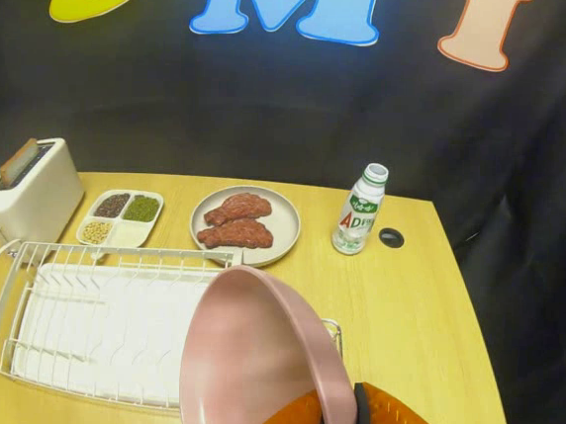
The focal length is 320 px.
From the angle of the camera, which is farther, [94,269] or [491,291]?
[491,291]

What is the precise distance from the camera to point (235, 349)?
0.213 m

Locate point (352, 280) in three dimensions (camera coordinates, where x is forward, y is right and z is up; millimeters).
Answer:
(546, 121, -136)

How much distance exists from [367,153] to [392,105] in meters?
0.143

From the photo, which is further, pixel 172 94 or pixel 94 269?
pixel 172 94

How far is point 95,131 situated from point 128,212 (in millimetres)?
277

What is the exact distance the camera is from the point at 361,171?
0.741 meters

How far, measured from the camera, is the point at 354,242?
0.566m

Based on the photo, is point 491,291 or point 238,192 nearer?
point 238,192

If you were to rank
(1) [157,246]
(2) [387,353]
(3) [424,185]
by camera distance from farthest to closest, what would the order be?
1. (3) [424,185]
2. (1) [157,246]
3. (2) [387,353]

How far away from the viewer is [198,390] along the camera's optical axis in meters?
0.208

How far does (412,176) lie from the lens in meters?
0.743

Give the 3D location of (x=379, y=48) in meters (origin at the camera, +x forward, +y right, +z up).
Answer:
(0.524, 0.159, 0.364)

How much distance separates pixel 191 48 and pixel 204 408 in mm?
655

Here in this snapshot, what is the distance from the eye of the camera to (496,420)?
0.992 ft

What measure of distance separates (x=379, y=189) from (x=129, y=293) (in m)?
0.443

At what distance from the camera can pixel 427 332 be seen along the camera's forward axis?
0.454m

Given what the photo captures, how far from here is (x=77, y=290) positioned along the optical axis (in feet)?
1.528

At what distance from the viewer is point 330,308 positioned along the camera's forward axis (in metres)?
0.494

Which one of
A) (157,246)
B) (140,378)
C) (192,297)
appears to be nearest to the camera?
(140,378)

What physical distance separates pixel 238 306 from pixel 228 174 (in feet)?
1.951

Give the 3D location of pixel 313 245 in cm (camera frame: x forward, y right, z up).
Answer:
(61.1, 5.7, -7.3)

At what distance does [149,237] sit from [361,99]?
511 millimetres
